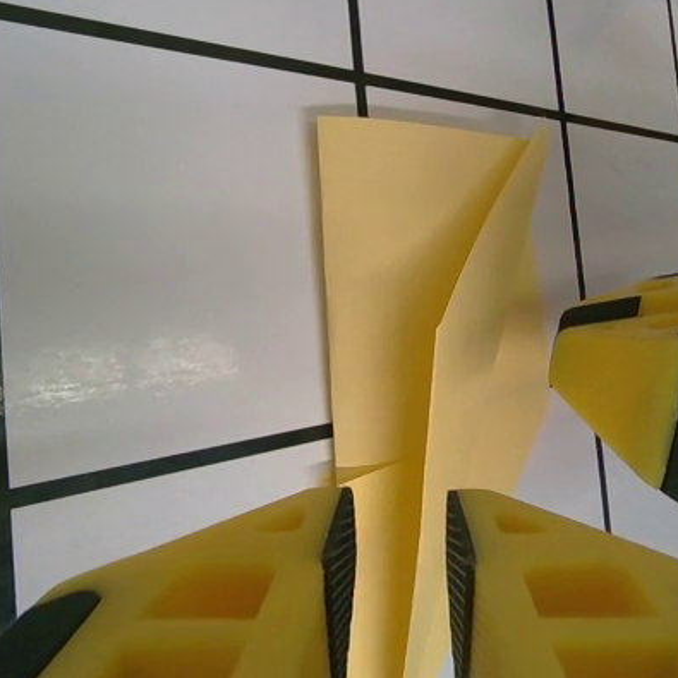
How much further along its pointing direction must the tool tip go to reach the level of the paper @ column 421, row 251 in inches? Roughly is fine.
about 5 in

